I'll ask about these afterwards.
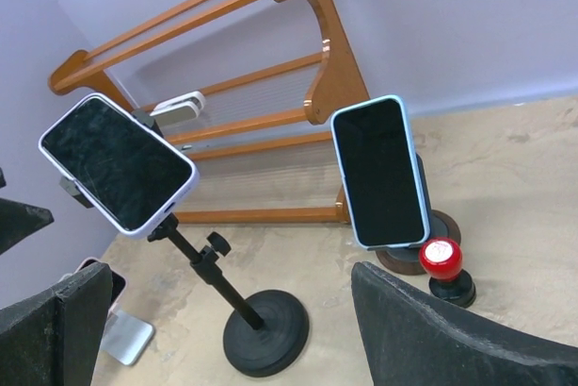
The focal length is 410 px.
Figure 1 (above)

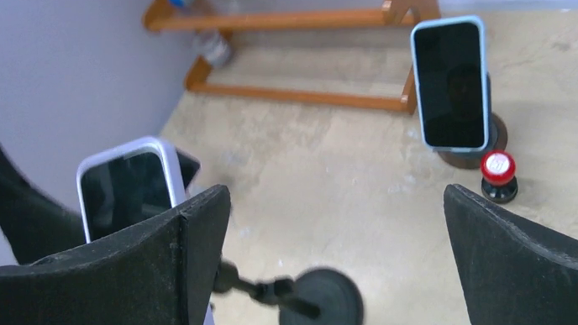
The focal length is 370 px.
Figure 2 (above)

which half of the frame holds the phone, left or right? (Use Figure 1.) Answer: Left.
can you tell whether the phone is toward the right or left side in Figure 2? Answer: Right.
